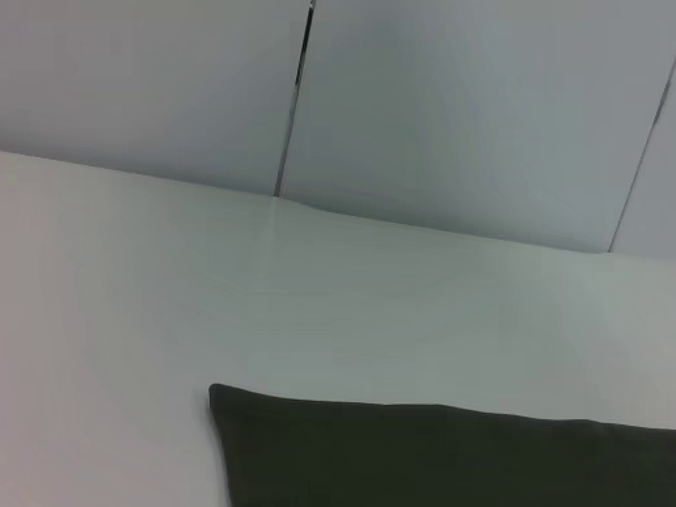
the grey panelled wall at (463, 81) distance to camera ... 32 inches
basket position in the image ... not visible
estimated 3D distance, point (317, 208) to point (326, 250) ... 6 inches
